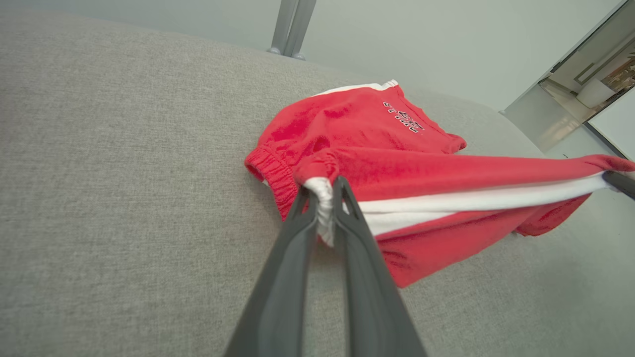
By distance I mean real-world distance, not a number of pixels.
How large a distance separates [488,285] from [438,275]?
58 mm

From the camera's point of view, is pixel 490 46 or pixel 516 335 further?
pixel 490 46

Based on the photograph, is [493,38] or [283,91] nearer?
[283,91]

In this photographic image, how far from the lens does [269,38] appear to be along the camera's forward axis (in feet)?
1.91

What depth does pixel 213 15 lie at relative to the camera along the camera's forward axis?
20.29 inches

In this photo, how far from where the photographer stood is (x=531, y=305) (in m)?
0.22

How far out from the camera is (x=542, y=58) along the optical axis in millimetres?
828

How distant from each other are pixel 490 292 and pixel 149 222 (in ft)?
0.89

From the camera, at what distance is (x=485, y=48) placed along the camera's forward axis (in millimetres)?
749

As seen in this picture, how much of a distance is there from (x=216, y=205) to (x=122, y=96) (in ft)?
0.40

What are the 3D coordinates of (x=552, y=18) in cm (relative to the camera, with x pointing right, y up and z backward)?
(72.7, 47.1, -70.5)

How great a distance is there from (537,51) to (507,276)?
95.8 centimetres

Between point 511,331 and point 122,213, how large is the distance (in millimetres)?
303

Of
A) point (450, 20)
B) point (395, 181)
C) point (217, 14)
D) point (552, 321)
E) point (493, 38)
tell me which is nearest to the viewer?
point (395, 181)

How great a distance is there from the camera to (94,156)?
151 mm

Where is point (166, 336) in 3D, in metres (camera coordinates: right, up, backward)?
(-0.074, -0.082, -0.115)

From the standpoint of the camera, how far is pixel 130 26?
261 millimetres

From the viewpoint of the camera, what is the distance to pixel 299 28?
583 millimetres

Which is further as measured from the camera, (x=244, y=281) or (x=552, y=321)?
(x=552, y=321)

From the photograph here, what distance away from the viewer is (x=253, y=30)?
0.56 meters

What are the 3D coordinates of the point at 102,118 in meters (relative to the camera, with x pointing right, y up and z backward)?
(-0.155, 0.037, -0.169)

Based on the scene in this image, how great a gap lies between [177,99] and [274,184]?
0.12 m

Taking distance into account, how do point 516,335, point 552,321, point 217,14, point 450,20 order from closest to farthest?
1. point 516,335
2. point 552,321
3. point 217,14
4. point 450,20
